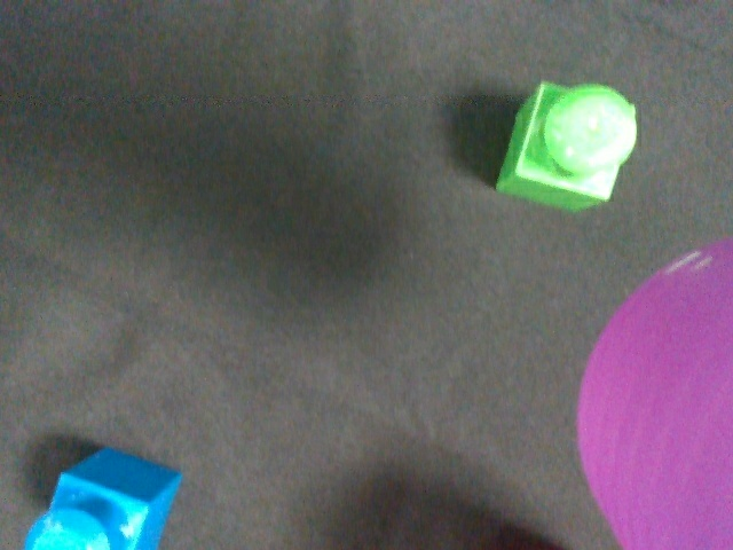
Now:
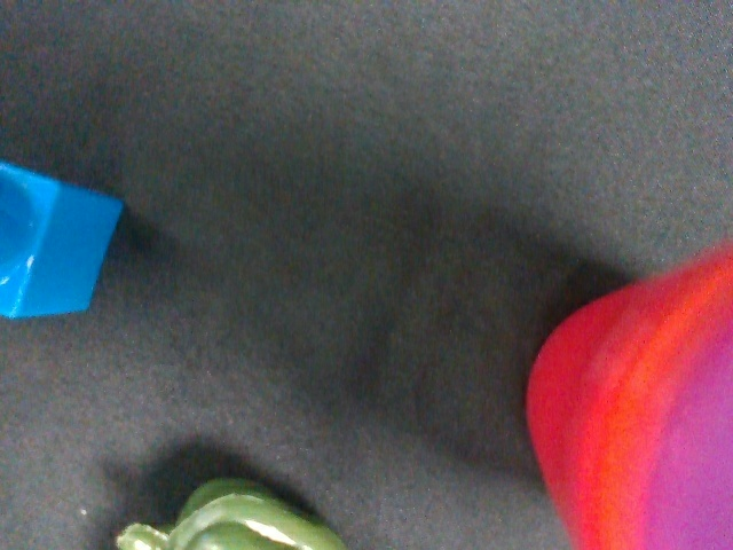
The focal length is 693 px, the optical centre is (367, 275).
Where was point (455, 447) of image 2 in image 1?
out of view
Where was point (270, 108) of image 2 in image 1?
[287, 409]
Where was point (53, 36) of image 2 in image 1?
[133, 358]
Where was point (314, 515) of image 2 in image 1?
out of view
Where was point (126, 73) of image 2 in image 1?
[185, 385]
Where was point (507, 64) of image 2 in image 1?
[454, 382]
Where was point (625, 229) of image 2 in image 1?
[537, 501]
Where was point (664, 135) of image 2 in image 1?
[564, 435]
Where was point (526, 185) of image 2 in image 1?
[467, 467]
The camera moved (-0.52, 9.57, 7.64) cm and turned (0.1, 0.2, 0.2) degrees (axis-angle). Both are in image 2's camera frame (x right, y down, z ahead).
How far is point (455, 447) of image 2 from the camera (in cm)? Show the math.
Same point in image 1: out of view, so can't triangulate
Depth ≈ 18.4 cm
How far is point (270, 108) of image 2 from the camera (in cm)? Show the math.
Same point in image 1: (287, 409)
Lens distortion: small
Corrected for the turn = (287, 409) rotated by (-0.1, -0.2, -0.2) degrees = (285, 411)
Disparity in y = 411 − 108 = 303 px
Pixels from centre = 411 − 275 = 136 px
Depth = (focal length × move down − pixels from centre × move ahead) ÷ disparity = (693 × 9.57 − 136 × 7.64) ÷ 303 = (6632.01 − 1039.04) ÷ 303 = 5592.97 ÷ 303 = 18.5 cm
